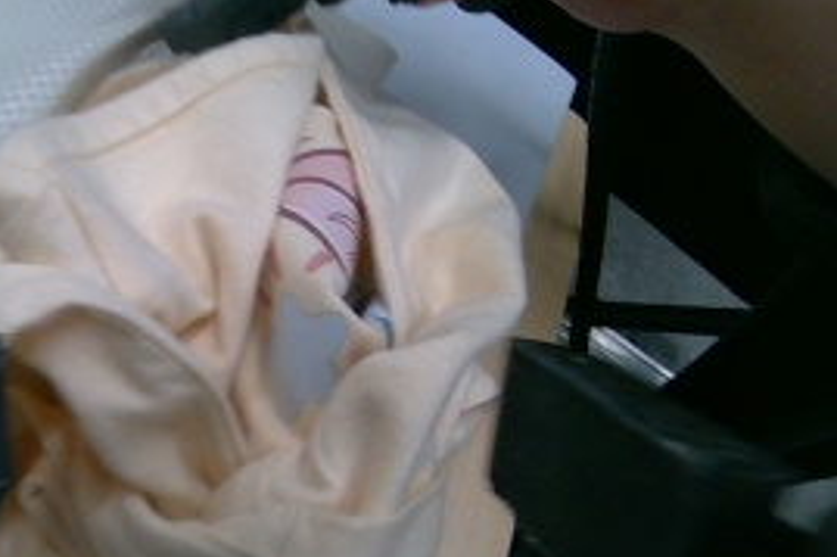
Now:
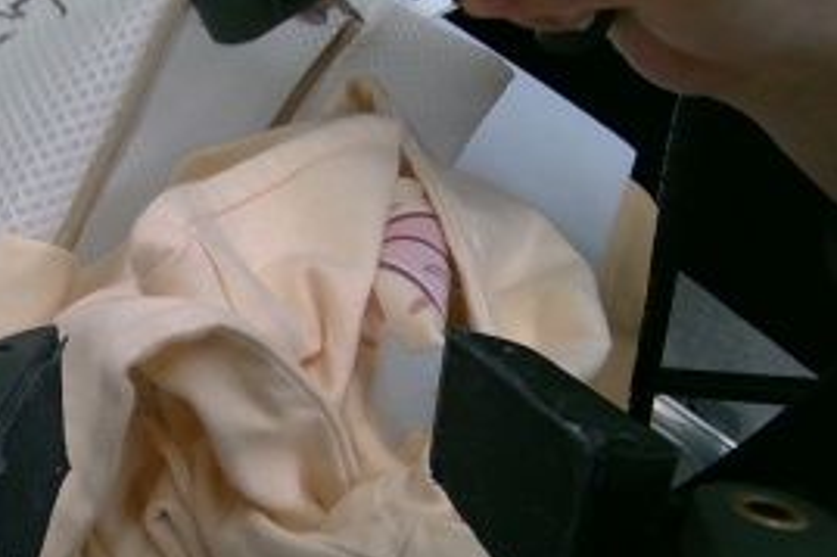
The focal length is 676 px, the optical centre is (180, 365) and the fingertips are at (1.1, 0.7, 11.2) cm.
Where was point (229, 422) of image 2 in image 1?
[95, 401]
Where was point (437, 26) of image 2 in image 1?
out of view
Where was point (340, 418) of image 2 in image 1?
[226, 391]
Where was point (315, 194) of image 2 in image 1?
[213, 130]
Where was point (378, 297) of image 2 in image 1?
[275, 250]
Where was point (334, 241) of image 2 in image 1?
[230, 185]
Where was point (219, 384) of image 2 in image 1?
[83, 358]
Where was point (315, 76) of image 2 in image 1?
out of view
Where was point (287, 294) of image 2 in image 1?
[175, 247]
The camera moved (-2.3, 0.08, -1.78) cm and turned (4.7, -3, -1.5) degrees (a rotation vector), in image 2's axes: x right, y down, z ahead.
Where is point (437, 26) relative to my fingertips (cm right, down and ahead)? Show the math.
In image 1: out of view, so can't triangulate
Depth by eye ~ 27.3 cm
Right of the camera ~ 10.5 cm
Down from the camera ~ -13.8 cm
From the fingertips = (right, down, depth) - fingertips = (10.5, -13.8, 27.3) - (1.1, 0.7, 11.2) = (9.4, -14.5, 16.1) cm
Between the fingers? no
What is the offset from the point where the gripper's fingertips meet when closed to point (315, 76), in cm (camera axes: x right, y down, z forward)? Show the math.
In image 1: out of view, so can't triangulate
Depth by eye ~ 28.2 cm
Right of the camera ~ 5.7 cm
Down from the camera ~ -12.2 cm
From the fingertips = (right, down, depth) - fingertips = (5.7, -12.2, 28.2) - (1.1, 0.7, 11.2) = (4.6, -12.9, 17.0) cm
Between the fingers? no
